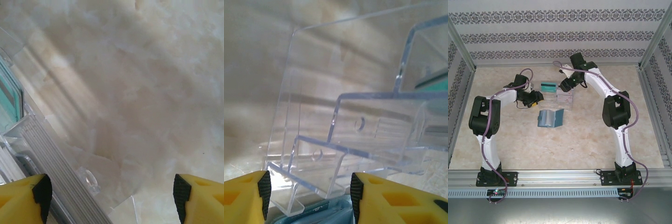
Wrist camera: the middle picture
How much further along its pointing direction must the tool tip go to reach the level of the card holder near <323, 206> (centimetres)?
around 3.4 centimetres
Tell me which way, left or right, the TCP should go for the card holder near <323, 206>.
right
